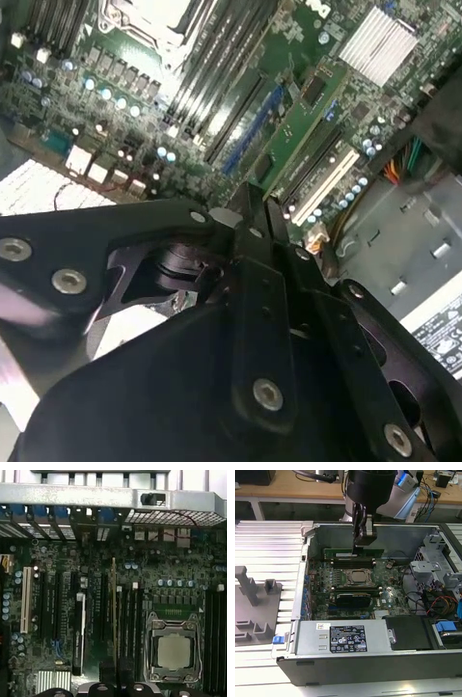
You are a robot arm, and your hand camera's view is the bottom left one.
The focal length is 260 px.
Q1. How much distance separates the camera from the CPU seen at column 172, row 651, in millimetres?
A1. The depth is 355 millimetres.

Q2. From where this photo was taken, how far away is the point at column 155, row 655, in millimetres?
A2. I'd say 356 millimetres.

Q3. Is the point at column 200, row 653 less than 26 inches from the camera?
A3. yes

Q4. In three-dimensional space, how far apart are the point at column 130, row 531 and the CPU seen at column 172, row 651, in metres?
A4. The distance is about 0.169 metres.

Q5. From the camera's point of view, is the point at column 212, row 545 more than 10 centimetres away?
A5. yes

